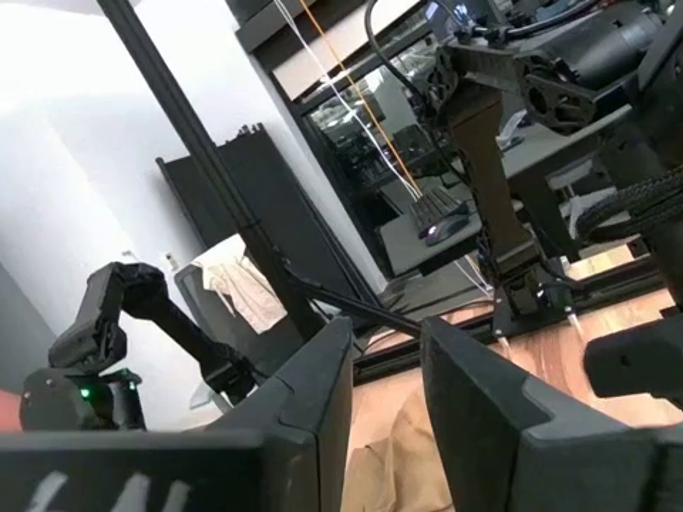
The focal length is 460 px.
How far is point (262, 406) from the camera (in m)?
0.065
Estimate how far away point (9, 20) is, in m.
2.960
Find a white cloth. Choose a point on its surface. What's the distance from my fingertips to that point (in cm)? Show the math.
Where the fingertips would meet: at (393, 335), depth ~ 10.9 cm
White cloth: at (231, 278), depth ~ 202.4 cm
Forward = object depth - fingertip depth = 202.4 - 10.9 = 191.5 cm
Right of the fingertips ~ -52.5 cm
Down from the fingertips ~ 7.7 cm
Distance = sqrt(forward**2 + right**2 + down**2) = sqrt(191.5**2 + (-52.5)**2 + 7.7**2) = 198.7 cm
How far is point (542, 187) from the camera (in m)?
1.124
